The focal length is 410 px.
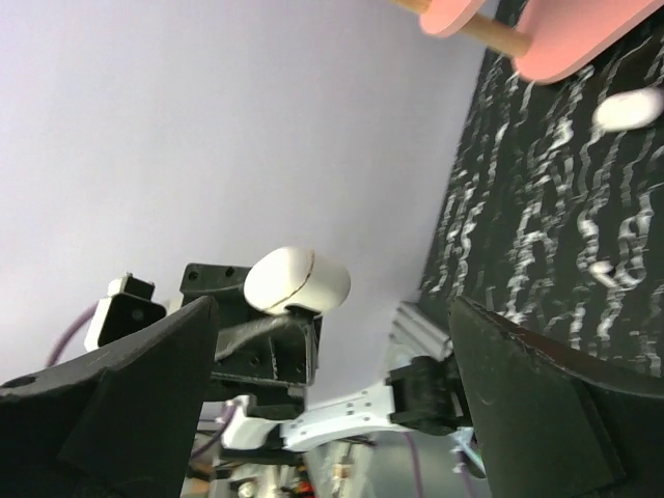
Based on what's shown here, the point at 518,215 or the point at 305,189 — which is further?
the point at 305,189

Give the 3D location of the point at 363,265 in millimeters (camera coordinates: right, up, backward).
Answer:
(54, -23, -799)

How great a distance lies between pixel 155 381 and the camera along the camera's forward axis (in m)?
0.10

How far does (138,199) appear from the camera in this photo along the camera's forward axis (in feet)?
2.18

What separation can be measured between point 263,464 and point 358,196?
47.3 centimetres

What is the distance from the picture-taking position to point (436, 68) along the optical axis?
748 millimetres

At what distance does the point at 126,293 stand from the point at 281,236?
0.46 m

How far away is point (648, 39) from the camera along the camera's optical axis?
44.1 centimetres

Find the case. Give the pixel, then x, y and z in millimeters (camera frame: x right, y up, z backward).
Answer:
[296, 281], at (-18, -13, -184)

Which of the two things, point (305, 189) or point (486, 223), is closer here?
point (486, 223)

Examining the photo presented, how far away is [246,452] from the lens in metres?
0.57

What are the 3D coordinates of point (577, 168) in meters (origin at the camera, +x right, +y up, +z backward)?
(0.298, 0.105, -0.497)

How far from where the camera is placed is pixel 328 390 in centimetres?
84.7

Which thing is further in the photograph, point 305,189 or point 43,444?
point 305,189

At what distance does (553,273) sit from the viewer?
0.50 metres

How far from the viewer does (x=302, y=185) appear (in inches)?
28.77

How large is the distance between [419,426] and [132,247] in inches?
20.87

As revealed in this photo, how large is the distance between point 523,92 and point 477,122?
0.10 metres
